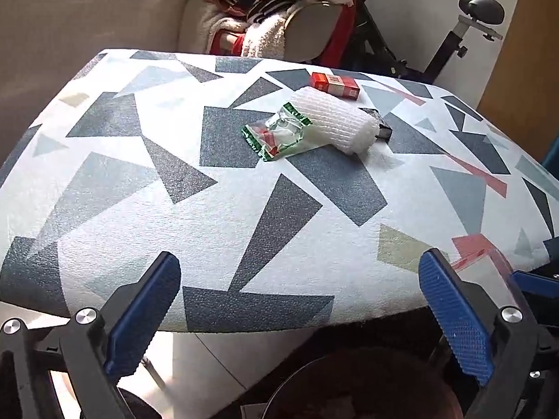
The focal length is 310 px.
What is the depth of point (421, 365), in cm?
31.9
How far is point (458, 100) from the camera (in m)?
0.742
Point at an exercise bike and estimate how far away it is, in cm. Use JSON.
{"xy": [445, 54], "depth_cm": 111.1}
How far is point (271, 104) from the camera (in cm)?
48.1
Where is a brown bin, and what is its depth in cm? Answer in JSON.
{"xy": [359, 416], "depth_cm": 37.9}
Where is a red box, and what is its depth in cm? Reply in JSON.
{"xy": [335, 84], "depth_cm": 55.4}
